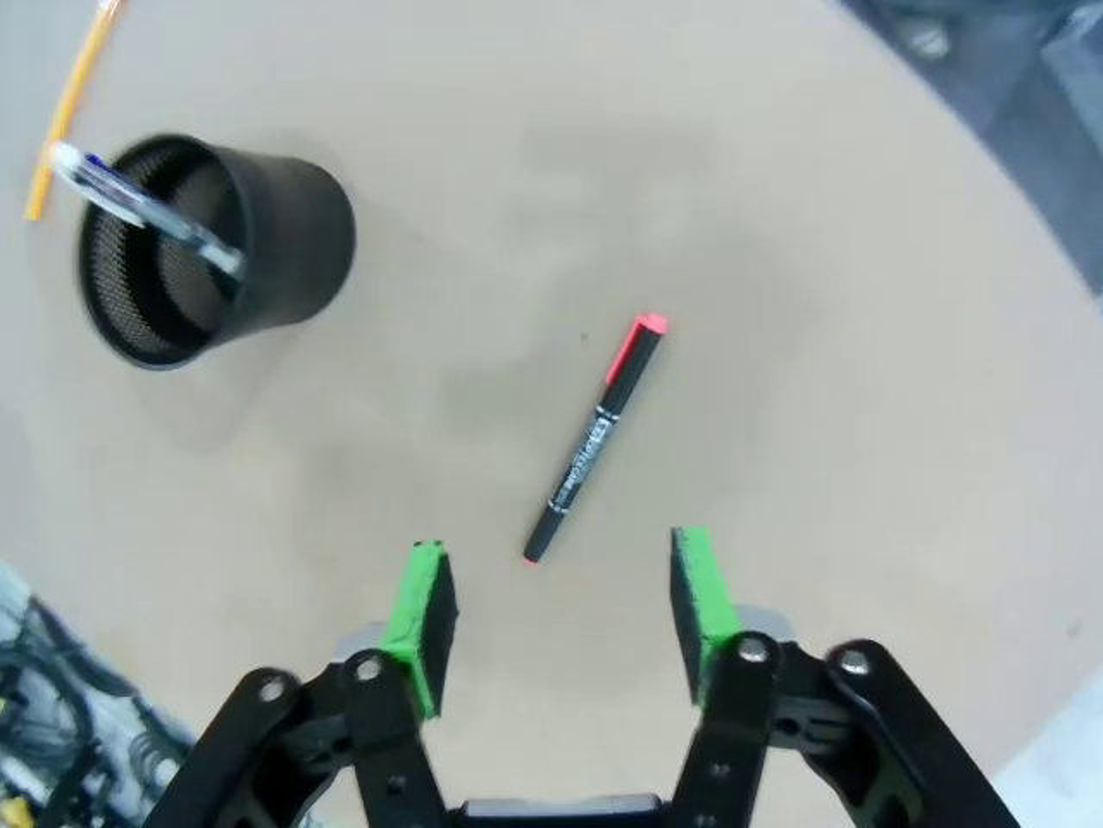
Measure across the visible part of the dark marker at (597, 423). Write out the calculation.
Real size ≈ 13.0 cm
Endpoints: (525, 557), (656, 314)
Apparent size = √((656 − 525)² + (557 − 314)²) = 276 px
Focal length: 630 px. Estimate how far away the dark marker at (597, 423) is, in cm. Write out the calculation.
Depth = focal length × real size ÷ apparent size = 630 × 13.0 ÷ 276 = 29.7 cm
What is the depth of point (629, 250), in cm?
26.3
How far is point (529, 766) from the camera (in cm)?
34.8
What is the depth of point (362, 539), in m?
0.307
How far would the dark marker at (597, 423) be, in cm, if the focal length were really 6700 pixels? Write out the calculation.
Depth = focal length × real size ÷ apparent size = 6700 × 13.0 ÷ 276 = 315.6 cm
